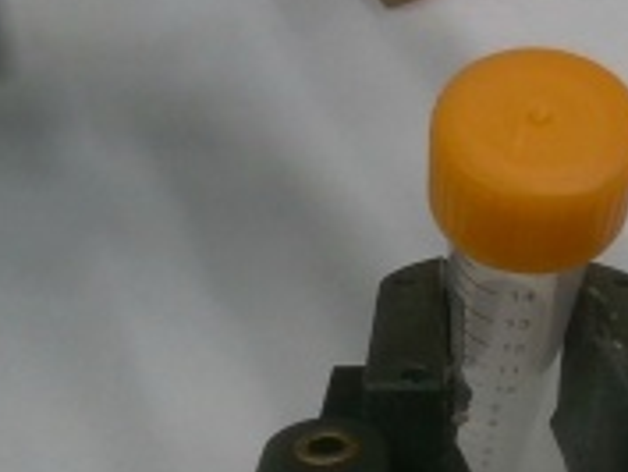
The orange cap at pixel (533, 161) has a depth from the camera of 2.1 inches.
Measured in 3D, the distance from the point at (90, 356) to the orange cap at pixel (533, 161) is 7.8 inches.
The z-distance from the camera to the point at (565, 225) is 2.2 inches.
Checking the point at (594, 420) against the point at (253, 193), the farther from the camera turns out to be the point at (253, 193).
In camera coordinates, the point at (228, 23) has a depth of 12.5 inches.
